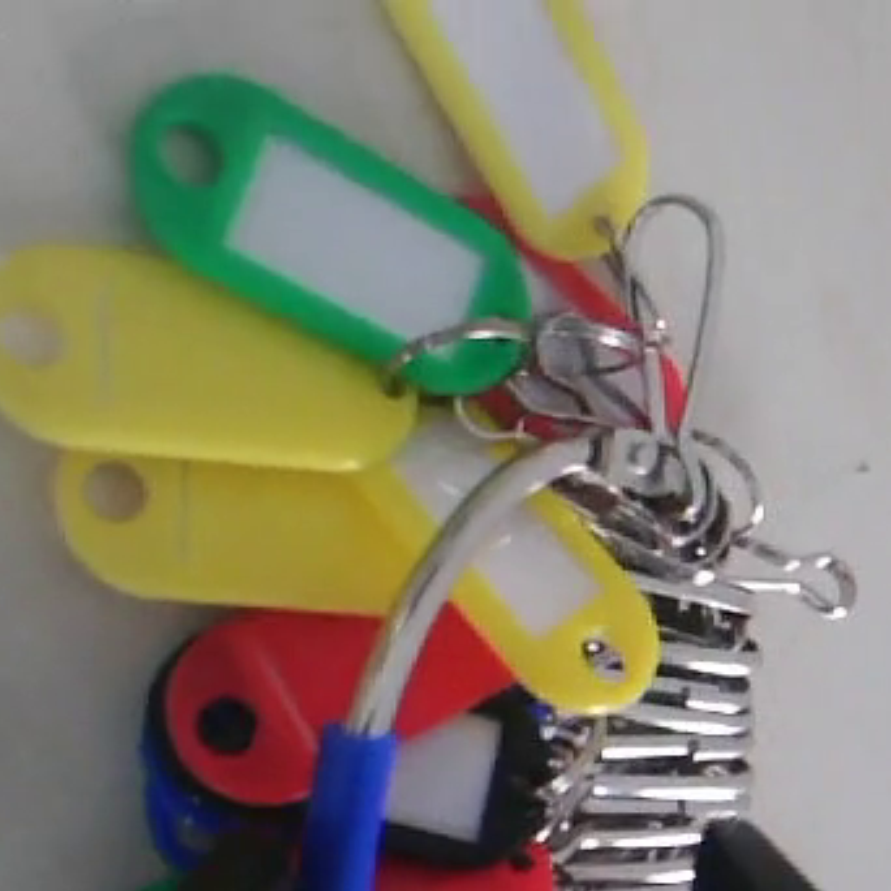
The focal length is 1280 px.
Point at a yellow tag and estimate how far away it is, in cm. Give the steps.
Position in the image: (102, 350)
Opposite edges: (179, 456), (202, 283)
Size in pixels = sqrt((202 - 179)^2 + (456 - 283)^2) = 175 px
Physical size: about 1.8 cm
Distance = focal length * physical size / size in pixels = 1280 * 1.8 / 175 = 13.2 cm
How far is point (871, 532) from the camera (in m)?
0.201
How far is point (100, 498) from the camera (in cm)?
12.9
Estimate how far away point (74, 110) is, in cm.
12.8
